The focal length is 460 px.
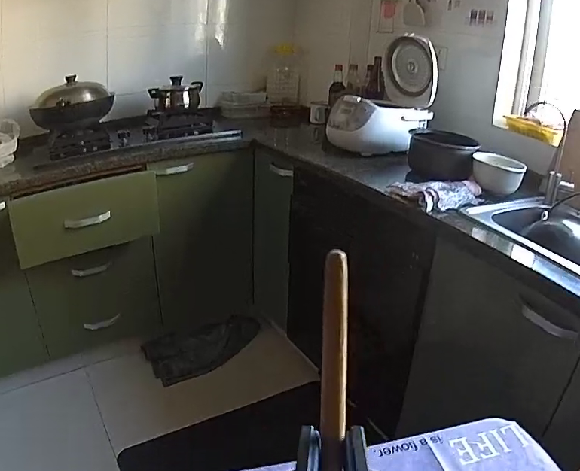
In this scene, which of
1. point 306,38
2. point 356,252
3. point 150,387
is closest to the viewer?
point 356,252

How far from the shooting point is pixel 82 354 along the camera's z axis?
64.72 inches

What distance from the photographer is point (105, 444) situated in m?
1.314

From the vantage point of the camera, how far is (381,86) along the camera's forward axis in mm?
1687

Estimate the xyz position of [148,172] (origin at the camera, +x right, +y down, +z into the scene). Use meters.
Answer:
(-0.437, -0.206, 1.388)

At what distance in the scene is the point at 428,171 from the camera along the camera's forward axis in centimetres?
122.8

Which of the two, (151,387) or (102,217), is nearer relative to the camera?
(102,217)

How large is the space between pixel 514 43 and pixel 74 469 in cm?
197.1

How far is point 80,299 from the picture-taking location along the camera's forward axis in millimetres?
1528

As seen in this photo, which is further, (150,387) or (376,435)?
(150,387)

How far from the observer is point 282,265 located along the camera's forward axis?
165.3 centimetres

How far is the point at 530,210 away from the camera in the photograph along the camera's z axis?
1074mm

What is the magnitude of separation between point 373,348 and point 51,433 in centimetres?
112.1

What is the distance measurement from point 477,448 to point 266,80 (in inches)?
79.74

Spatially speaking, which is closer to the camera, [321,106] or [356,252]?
[356,252]

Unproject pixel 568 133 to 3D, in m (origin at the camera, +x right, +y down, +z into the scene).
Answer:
(0.791, -0.336, 1.160)

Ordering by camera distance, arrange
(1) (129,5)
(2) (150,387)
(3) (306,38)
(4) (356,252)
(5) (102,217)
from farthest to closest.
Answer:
(3) (306,38)
(1) (129,5)
(2) (150,387)
(5) (102,217)
(4) (356,252)

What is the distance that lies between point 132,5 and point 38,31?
0.412 meters

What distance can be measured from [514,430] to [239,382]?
49.07 inches

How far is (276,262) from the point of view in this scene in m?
1.691

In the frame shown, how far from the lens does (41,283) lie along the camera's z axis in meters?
1.420

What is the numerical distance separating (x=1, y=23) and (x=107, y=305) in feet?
4.129

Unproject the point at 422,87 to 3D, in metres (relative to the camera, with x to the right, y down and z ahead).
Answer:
(0.428, -0.510, 1.459)
